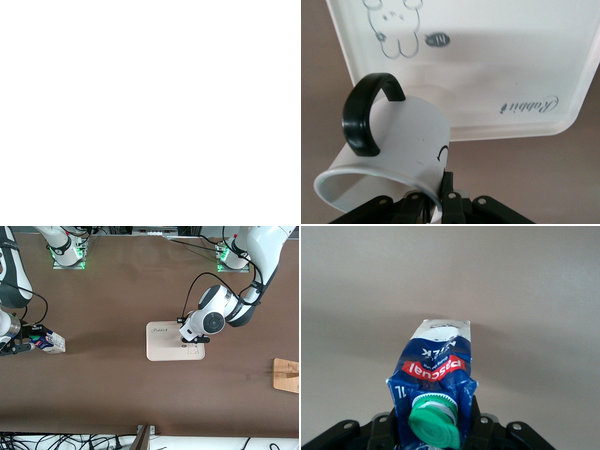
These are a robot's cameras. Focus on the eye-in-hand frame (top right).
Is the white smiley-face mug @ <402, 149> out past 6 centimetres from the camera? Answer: yes
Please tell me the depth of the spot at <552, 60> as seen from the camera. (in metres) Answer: 0.228 metres
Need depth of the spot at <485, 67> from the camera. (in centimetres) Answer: 22.7 centimetres
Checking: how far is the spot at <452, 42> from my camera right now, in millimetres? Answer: 209 millimetres
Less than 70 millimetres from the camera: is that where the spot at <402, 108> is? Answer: no
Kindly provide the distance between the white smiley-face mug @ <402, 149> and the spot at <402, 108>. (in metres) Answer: 0.040 metres
